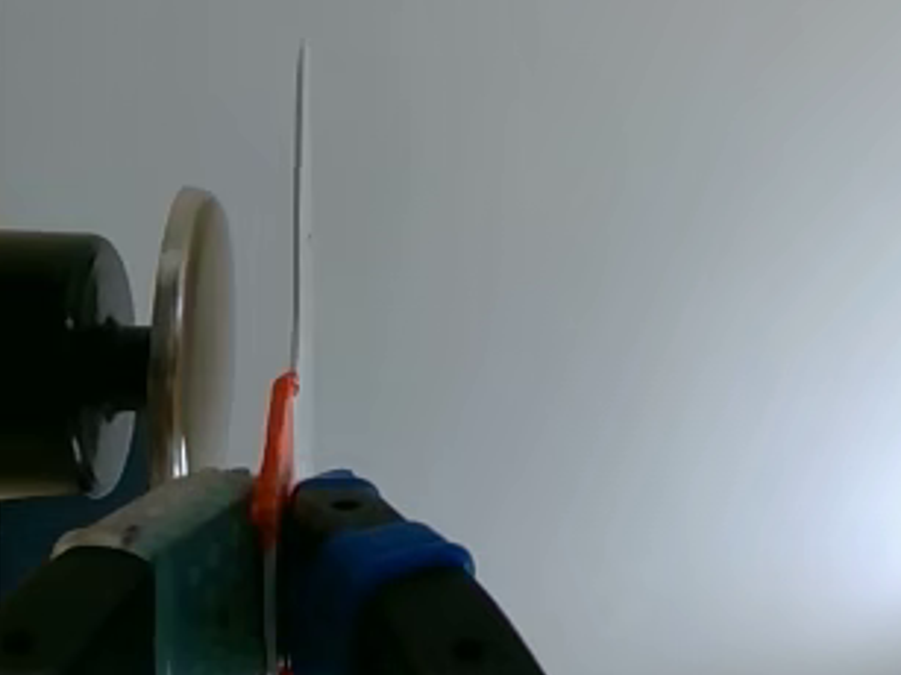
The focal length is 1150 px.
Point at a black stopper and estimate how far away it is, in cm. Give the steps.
Location: (7, 341)
Edge pixels: (10, 233), (10, 497)
Size in the image = 497 - 233 = 264 px
True size ≈ 3.5 cm
Depth = focal length · true size / size in the image = 1150 · 3.5 / 264 = 15.2 cm
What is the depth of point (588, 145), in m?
1.259
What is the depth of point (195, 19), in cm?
110.2
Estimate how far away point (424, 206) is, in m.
1.334
